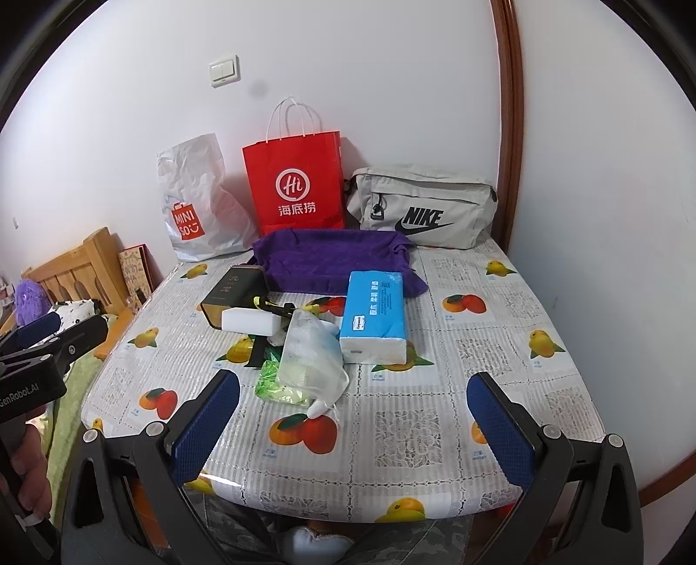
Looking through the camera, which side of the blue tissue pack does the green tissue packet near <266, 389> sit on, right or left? left
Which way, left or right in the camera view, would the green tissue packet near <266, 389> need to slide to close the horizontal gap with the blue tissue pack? right
